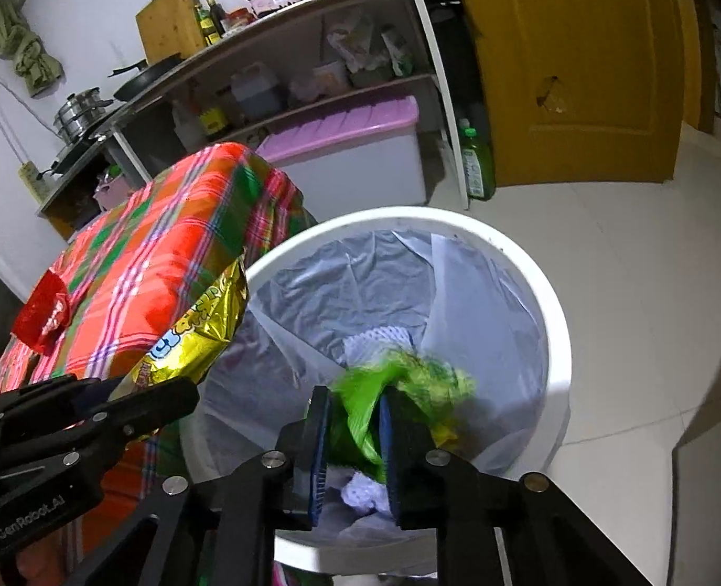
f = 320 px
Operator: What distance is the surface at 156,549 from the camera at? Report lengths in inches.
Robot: Approximately 1.5 inches
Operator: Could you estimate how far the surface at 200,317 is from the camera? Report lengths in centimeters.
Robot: Approximately 14.1 centimeters
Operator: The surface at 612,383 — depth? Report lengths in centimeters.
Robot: Approximately 50.4 centimeters
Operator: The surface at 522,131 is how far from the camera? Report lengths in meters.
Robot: Approximately 0.819 meters
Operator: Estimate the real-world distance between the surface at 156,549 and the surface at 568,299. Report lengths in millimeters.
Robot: Approximately 833 millimeters
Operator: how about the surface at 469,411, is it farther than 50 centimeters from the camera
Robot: Nope
